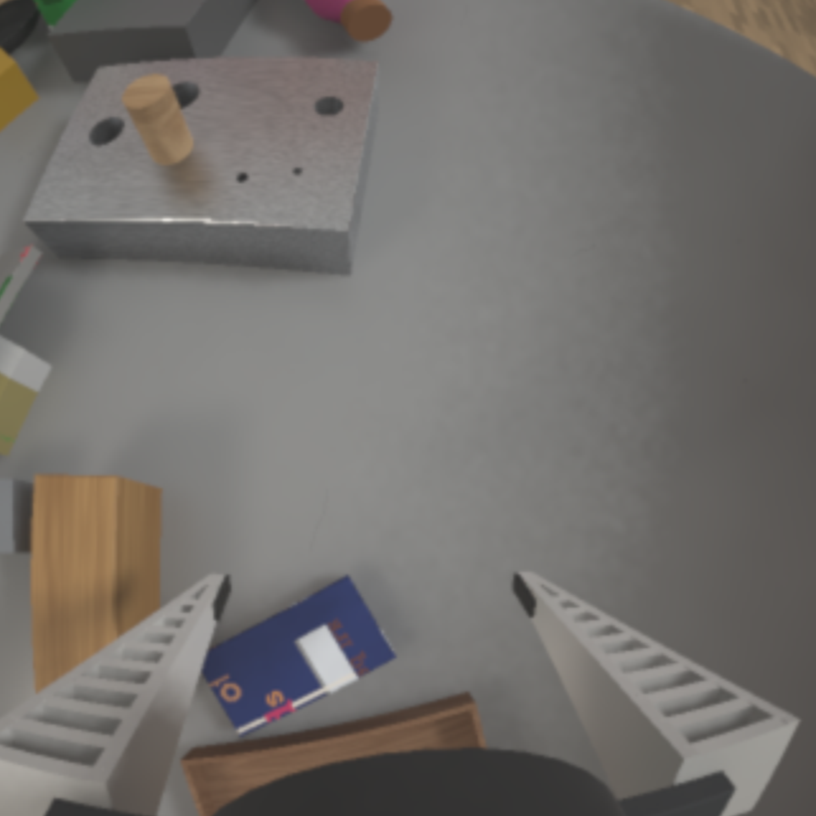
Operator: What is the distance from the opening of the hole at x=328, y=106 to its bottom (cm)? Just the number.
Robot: 1.1
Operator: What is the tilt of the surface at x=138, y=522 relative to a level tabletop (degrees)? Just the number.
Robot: 90
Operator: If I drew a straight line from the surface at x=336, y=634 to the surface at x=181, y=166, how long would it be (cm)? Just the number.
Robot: 22.4
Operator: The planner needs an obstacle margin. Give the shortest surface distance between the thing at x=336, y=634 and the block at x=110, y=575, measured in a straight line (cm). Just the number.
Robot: 1.9
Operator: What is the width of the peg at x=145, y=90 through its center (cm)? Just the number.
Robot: 2.2
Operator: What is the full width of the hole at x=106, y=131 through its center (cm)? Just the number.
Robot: 2.1
